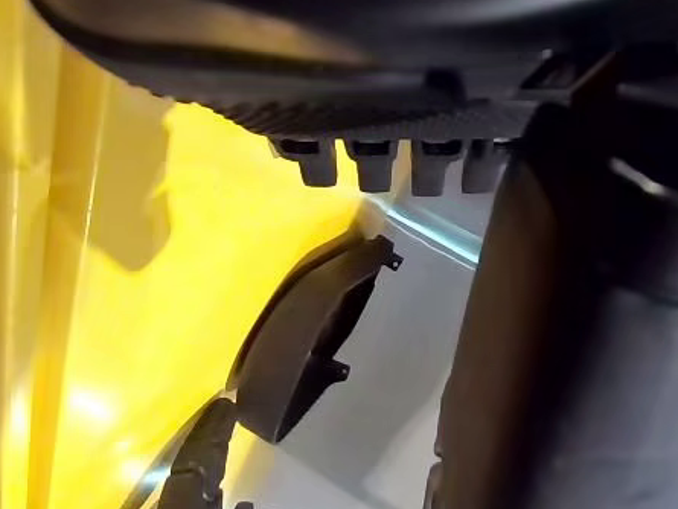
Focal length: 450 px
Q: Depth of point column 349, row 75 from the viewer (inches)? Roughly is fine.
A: Point column 349, row 75 sits about 2 in away.
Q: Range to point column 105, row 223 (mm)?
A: It's roughly 129 mm from the lens.
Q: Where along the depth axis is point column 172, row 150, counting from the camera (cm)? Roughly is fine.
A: I'd estimate 14 cm.
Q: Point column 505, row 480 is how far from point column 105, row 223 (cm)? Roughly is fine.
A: I'd say 12 cm.
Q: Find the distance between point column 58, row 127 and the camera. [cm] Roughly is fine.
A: About 11 cm from the camera.
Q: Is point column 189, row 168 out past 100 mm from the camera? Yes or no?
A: Yes
